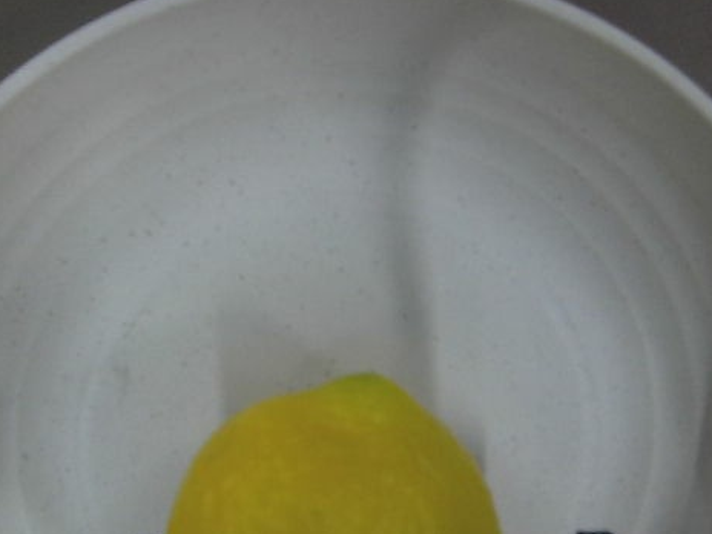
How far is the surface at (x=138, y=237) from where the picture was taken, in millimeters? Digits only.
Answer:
154
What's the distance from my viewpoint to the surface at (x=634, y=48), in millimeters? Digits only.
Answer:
139
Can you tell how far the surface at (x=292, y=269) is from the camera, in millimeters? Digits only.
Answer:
157
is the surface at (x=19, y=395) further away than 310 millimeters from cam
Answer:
no
